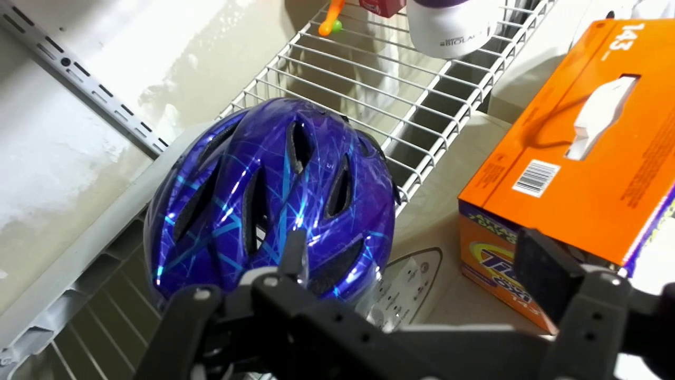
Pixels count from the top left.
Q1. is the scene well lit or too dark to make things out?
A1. it's well lit, with bright reflections on some of the shiny surfaces.

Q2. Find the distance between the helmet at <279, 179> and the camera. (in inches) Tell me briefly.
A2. Roughly 10.7 inches.

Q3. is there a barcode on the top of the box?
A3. yes, there's a barcode on a white patch there.

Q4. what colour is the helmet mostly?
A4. it's mostly a deep, shiny blue.

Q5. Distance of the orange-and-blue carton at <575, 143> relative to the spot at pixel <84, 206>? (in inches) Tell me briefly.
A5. Estimated: 22.3 inches.

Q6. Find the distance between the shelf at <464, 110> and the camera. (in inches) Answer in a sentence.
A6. The camera is 16.7 inches from the shelf at <464, 110>.

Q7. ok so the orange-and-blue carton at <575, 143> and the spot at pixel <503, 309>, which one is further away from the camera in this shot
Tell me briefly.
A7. Looks like the spot at pixel <503, 309>.

